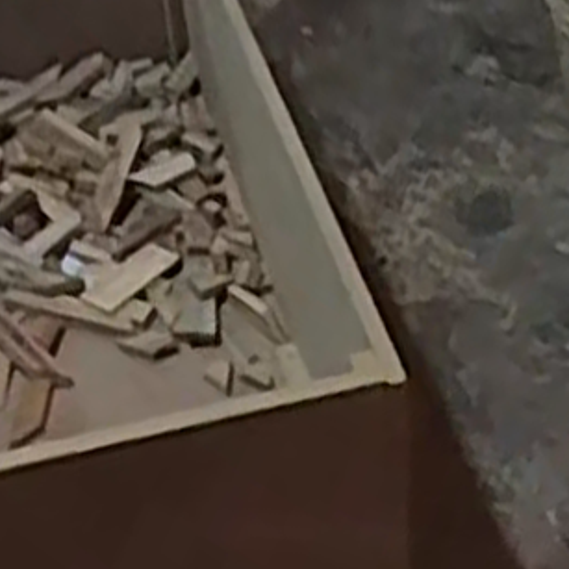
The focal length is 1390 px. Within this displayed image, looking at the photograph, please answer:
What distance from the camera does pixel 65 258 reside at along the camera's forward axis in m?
1.992

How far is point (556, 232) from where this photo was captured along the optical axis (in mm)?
2112

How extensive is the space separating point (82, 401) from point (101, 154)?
1.345 feet

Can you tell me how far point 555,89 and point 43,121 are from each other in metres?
0.812

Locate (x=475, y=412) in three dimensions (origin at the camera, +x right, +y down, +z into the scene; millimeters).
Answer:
(268, 180, 1937)

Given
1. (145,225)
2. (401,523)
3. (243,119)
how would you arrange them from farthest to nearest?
(145,225), (243,119), (401,523)

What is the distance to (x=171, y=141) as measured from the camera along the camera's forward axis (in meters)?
2.078

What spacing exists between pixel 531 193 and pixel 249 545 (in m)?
0.910

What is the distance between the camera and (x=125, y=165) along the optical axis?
6.788 ft

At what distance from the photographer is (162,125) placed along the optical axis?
6.931 feet

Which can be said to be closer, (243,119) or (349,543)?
(349,543)

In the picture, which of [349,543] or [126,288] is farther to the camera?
[126,288]

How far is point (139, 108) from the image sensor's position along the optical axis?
7.039 feet

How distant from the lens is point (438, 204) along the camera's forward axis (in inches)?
86.46

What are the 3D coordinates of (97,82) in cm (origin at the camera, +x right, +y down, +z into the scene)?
(-28.0, -30.5, 215.9)

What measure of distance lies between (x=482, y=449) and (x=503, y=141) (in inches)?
23.33

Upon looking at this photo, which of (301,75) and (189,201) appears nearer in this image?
(189,201)

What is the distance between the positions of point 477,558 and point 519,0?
1107 millimetres

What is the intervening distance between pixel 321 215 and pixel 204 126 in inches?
28.96

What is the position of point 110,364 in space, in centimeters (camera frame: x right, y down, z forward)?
(-23.0, 10.7, 188.4)

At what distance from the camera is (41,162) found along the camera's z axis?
2.088 metres

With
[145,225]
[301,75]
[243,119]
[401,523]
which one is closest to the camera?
[401,523]

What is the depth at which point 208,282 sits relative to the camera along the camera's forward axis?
6.385ft
